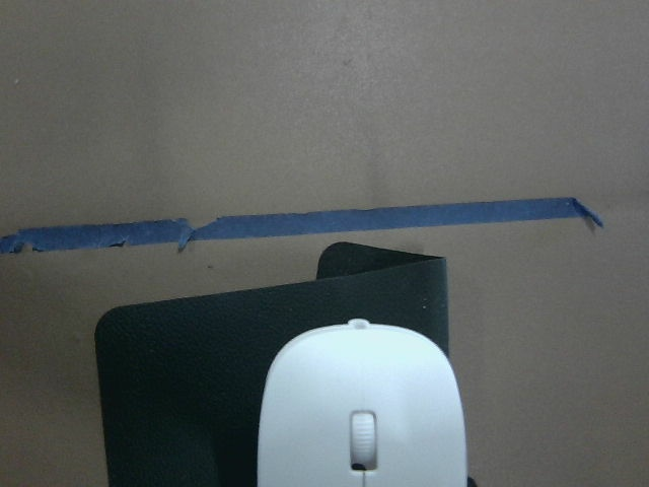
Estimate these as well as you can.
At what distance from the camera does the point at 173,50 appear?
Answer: 0.209 meters.
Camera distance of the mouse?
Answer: 0.124 meters.
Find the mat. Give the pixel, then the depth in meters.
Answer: 182,386, 0.187 meters
